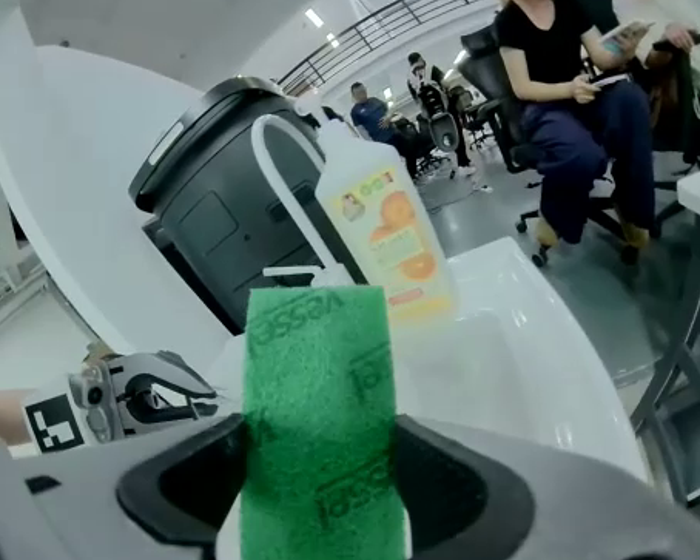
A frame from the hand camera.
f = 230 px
### What's the z-distance of point <335, 371> from the camera? Roughly is fine. Tell me briefly.
9 cm, roughly.

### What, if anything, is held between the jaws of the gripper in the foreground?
The gripper is holding a green sponge or scouring pad.

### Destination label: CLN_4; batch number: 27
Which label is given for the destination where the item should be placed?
The destination label is CLN_4.

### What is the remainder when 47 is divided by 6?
Five

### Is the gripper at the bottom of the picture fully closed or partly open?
The gripper is partly open, with its jaws held apart by an object between them.

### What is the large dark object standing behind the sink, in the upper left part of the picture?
A trash bin

### Which is closer to where the photo was taken from, the black bin @ <207, 193> or point <338, 468>? Tell me briefly.
The nearer one is point <338, 468>.

### Using depth, how far is point <102, 287> from the black bin @ <207, 193>? Roughly is fine. Tell me briefly.
It comes to 35 cm.

